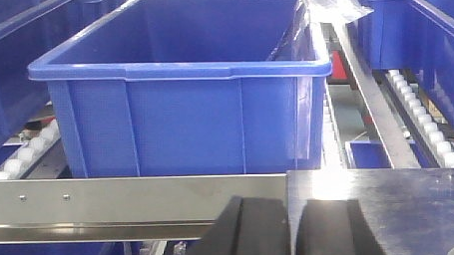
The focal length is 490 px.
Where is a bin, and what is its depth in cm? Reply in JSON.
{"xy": [177, 85], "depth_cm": 56.6}
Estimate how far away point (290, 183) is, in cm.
56.4
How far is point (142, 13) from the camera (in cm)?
93.3
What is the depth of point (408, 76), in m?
1.004
